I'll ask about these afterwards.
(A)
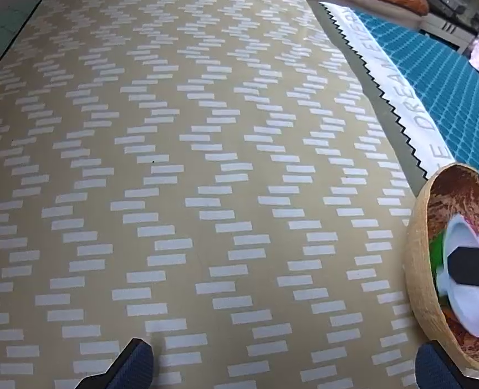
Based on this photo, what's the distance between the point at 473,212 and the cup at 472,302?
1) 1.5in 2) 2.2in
2
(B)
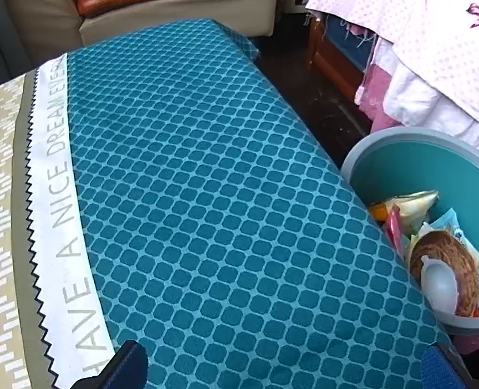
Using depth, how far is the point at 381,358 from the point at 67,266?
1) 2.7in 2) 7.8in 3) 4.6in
2
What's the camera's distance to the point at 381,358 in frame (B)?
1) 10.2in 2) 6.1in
2
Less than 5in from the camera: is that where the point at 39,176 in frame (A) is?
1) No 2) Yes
1
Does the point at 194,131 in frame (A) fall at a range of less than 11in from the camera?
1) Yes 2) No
1
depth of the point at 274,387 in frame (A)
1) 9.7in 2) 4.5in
2
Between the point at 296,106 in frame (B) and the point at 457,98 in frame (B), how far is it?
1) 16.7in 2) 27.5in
2
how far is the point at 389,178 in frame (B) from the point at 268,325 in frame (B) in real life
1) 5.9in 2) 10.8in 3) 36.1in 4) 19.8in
2
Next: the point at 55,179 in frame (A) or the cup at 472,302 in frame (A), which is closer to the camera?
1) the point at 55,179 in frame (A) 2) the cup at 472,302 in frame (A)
2
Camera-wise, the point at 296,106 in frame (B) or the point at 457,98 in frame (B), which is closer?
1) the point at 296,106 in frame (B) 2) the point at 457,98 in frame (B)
2
